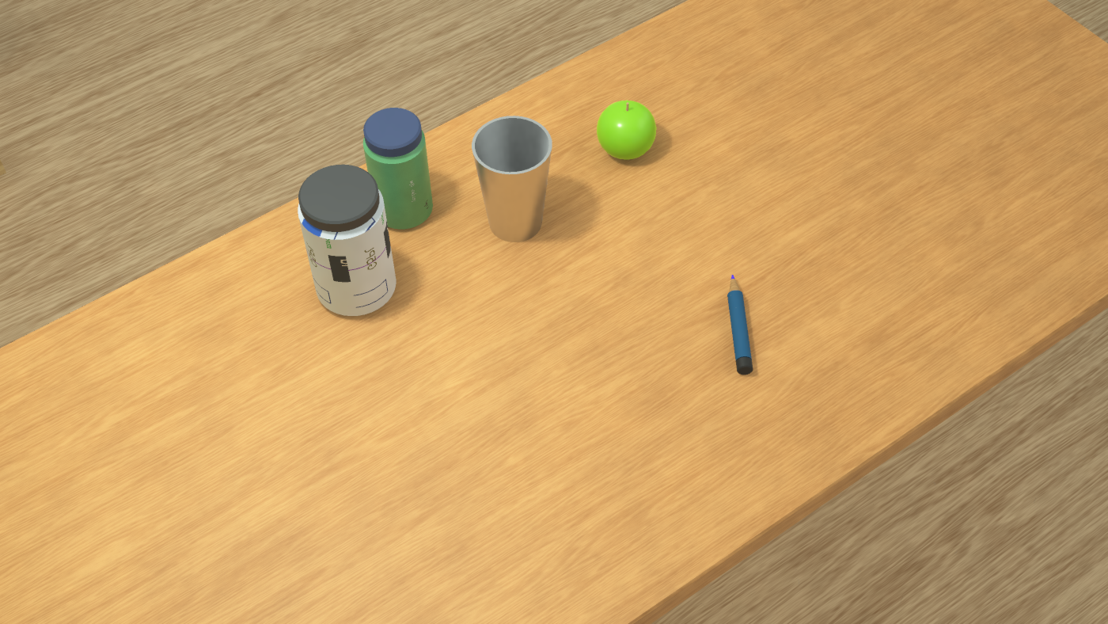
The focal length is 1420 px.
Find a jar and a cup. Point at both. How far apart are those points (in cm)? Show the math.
Jar: at (347, 239), depth ≈ 129.5 cm
Cup: at (513, 190), depth ≈ 137.2 cm
Offset across the image ≈ 15.8 cm
Depth offset = 137.2 − 129.5 = 7.7 cm
Distance = √(offset across the image² + depth offset²) = √(15.8² + 7.7²) = 17.6 cm
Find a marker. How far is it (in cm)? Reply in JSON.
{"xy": [739, 329], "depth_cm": 136.1}
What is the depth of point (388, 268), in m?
1.370
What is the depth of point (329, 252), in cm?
131.0
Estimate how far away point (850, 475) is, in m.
1.285
